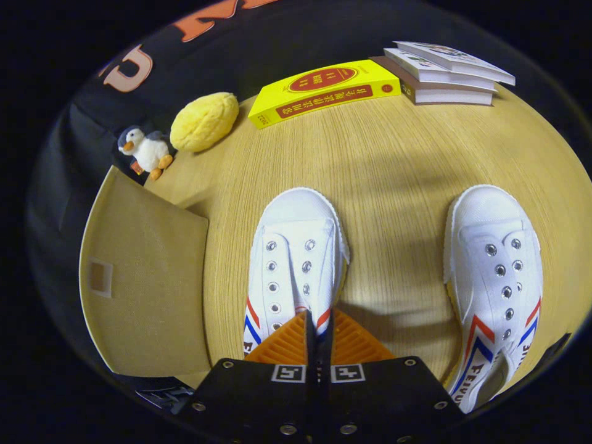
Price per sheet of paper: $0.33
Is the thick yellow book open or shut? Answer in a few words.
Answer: It is shut
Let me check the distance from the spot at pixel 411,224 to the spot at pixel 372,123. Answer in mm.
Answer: 181 mm
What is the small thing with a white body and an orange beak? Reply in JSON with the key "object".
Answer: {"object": "toy duck"}
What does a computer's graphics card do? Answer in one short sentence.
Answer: It produces the images shown on the screen.
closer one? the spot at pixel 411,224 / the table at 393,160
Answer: the spot at pixel 411,224
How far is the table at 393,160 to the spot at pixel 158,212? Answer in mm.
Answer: 288 mm
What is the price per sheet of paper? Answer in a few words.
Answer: $0.33 per sheet
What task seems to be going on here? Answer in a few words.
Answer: Picking up or arranging shoes
